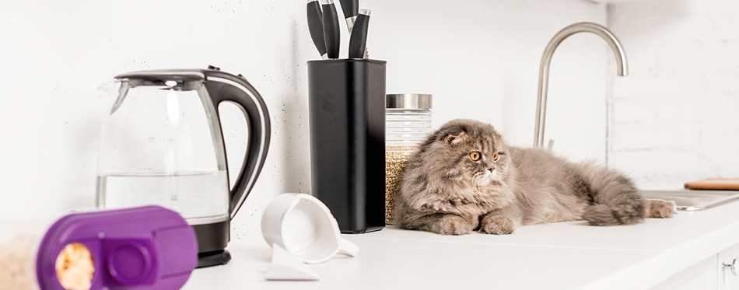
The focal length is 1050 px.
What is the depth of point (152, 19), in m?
1.349
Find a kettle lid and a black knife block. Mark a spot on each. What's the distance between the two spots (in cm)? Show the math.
Kettle lid: at (165, 75), depth ≈ 117.7 cm
Black knife block: at (348, 140), depth ≈ 147.1 cm
Difference across the image ≈ 21.2 cm
Depth difference = 147.1 − 117.7 = 29.4 cm
Distance = √(difference across the image² + depth difference²) = √(21.2² + 29.4²) = 36.2 cm
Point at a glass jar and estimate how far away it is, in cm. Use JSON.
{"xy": [402, 138], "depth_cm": 167.0}
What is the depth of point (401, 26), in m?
1.832
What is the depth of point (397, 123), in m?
1.678
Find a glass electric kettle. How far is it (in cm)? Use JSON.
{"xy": [180, 148], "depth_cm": 118.3}
